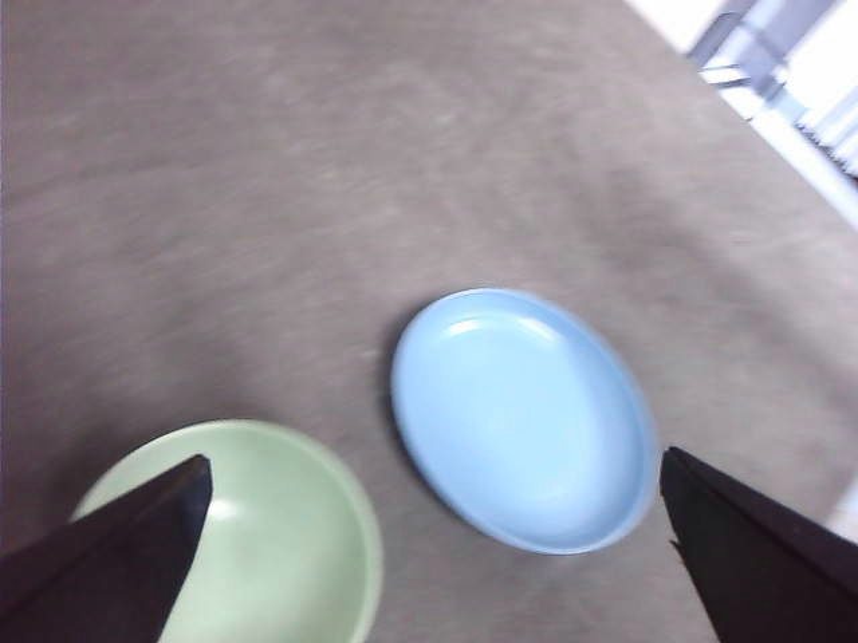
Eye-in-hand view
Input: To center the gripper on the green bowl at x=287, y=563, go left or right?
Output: To grasp the green bowl at x=287, y=563, the jaws have to slide left.
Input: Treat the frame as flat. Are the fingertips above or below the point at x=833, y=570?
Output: The fingertips appear above the point at x=833, y=570 in the frame.
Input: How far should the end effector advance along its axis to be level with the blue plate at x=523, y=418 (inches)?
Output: Along the gripper's pointing direction, the blue plate at x=523, y=418 lies ahead of the fingertips by 11.3 in.
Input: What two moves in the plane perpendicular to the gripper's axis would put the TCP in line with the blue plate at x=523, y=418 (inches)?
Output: Aligning the claw with the blue plate at x=523, y=418 in the gripper's frame takes 2.4 in right and 6.0 in down.
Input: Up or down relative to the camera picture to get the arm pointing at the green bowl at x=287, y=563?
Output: Going by the hand-eye camera, the hand must shift toward the green bowl at x=287, y=563 down.
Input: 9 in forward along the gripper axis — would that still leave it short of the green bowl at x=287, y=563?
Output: no
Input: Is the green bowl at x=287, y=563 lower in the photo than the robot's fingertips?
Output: Yes.
